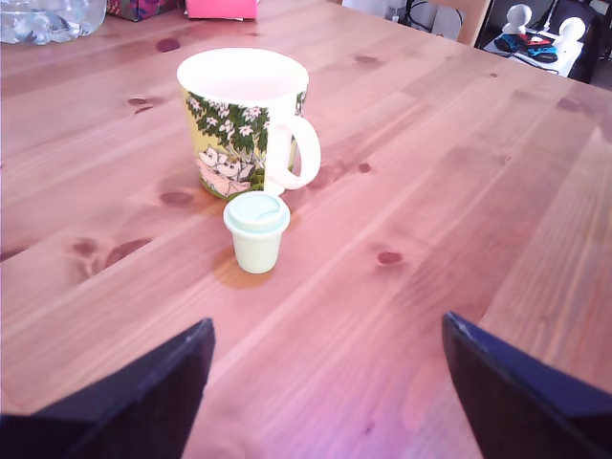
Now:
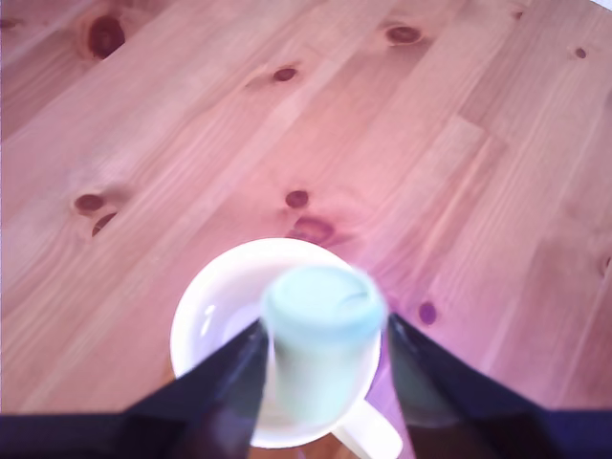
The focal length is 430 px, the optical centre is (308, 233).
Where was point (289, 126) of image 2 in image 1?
hidden
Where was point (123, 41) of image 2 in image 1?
[180, 48]
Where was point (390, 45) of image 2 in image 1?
[356, 62]
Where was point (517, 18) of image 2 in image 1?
[448, 59]
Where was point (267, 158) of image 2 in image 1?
hidden
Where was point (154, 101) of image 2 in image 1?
hidden
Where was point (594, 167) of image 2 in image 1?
[500, 119]
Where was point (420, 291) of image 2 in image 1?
[359, 158]
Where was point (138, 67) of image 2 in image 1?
[186, 57]
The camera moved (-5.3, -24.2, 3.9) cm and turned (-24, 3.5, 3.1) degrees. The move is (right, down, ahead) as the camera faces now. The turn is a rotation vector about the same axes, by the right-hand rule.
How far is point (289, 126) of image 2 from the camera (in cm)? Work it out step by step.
Match in image 1: hidden, so can't triangulate
Estimated depth ≈ 30.4 cm
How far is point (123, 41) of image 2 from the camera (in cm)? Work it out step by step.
Match in image 1: (180, 48)
Lens distortion: small
With the camera's turn undone = (180, 48) rotated by (24, -3.5, -3.1) degrees = (79, -230)
Parallax in y = -230 - 41 = -271 px
Pixels from centre = -230 - 233 = -463 px
Depth = (focal length · move down - pixels from centre · move ahead) / parallax = (430 · (-24.2) - (-463) · 3.9) / (-271) = (-10406 - (-1805.7)) / (-271) = -8600.3 / (-271) = 31.7 cm
